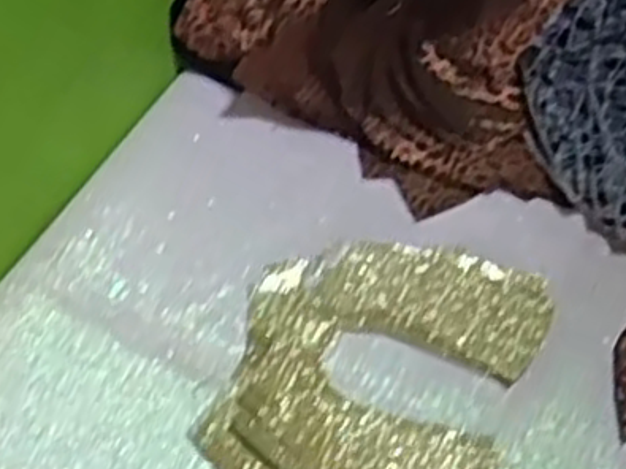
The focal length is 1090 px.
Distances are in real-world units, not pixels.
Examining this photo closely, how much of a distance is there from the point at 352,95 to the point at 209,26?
96mm

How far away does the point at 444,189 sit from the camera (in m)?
0.648

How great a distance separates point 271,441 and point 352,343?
7.1 centimetres

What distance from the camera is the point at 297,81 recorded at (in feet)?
2.118

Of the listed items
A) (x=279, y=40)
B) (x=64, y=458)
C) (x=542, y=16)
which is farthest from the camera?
(x=542, y=16)

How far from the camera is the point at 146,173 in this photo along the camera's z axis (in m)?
0.645

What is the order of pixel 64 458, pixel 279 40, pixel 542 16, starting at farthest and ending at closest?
1. pixel 542 16
2. pixel 279 40
3. pixel 64 458

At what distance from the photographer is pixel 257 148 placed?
0.666 metres

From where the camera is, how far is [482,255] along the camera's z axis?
623mm

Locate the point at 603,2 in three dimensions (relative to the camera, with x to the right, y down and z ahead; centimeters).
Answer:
(18.6, -14.9, 71.1)

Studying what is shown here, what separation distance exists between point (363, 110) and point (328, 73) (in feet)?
0.101

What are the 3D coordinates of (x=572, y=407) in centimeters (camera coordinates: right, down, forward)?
(13.6, 9.1, 57.1)

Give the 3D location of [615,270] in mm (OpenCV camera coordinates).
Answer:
(171, 20, 622)

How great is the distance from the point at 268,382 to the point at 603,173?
22.5cm

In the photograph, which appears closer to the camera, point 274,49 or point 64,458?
point 64,458

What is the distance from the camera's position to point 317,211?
646mm

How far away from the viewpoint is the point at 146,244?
0.623 metres

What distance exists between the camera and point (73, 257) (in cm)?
61.6

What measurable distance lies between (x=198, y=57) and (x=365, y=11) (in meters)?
0.113

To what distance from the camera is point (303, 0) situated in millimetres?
635

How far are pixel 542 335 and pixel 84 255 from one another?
0.259 metres

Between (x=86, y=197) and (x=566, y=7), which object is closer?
(x=86, y=197)

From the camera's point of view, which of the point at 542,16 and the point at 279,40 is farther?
the point at 542,16
